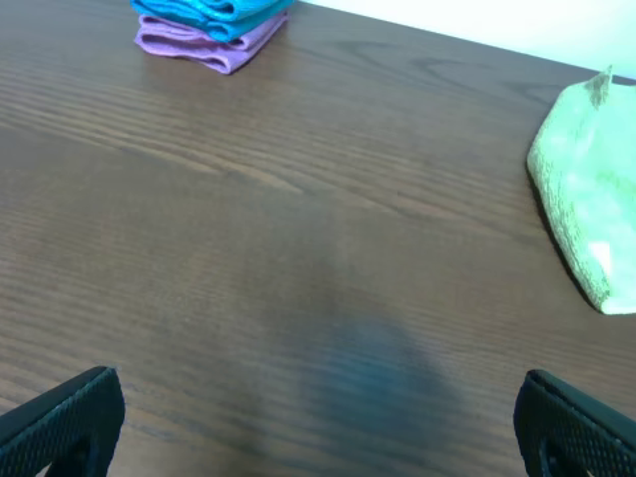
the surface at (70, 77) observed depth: 37 cm
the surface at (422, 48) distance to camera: 52 cm
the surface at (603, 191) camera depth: 36 cm
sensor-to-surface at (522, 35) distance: 56 cm
